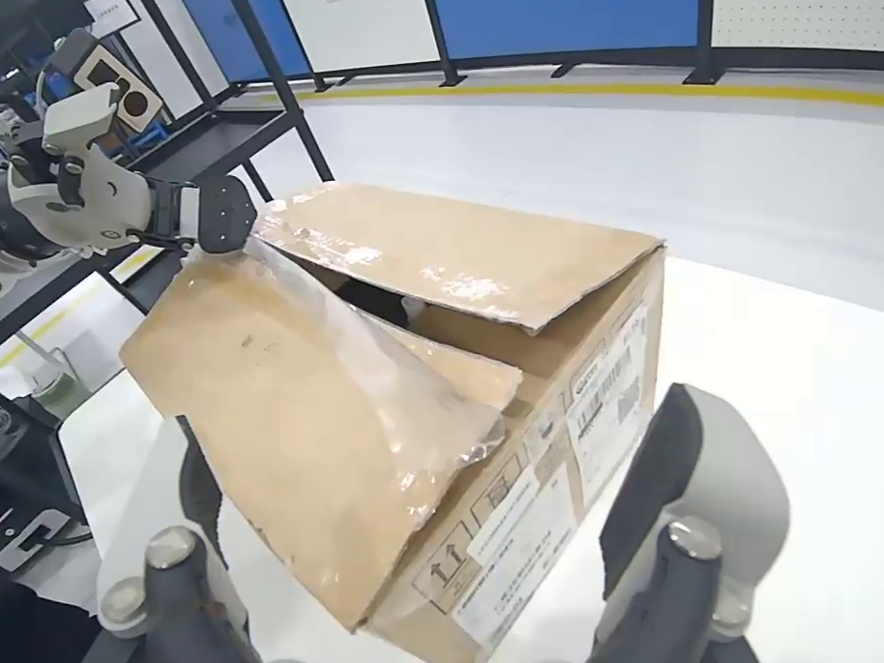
Q: Given the location of the taped box @ (x=419, y=464), what camera-frame translation (left/right, up/down, forward/back) would bring the printed label @ (x=607, y=413) to it? In metres, please.
A: 0.109 left; 0.010 down; 0.091 back
Q: I need to know whether the taped box @ (x=419, y=464) is too wide for fingers that open to 0.22 m. Is it? Reply YES or NO.
A: YES
